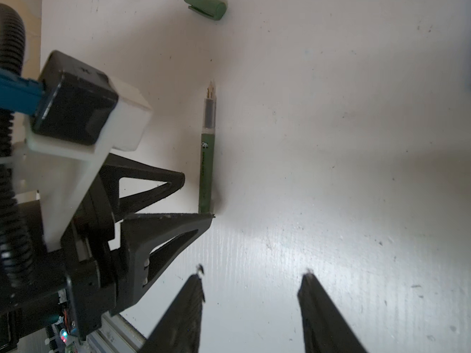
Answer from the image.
The gap from the gripper tips to the green pen cap is around 229 millimetres.
